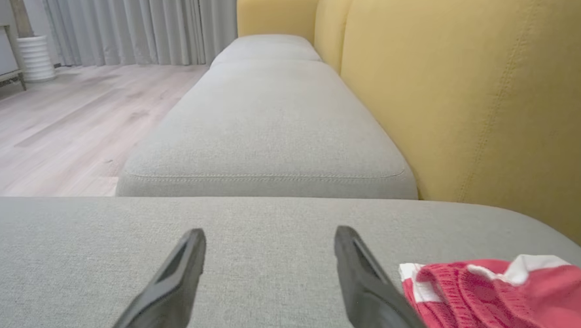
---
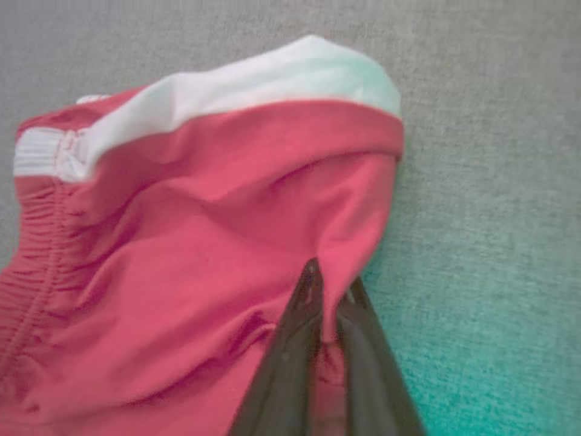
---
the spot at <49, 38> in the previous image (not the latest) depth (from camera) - 11 ft
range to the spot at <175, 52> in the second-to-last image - 12 ft
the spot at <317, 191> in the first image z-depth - 2 ft
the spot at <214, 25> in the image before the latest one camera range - 11 ft
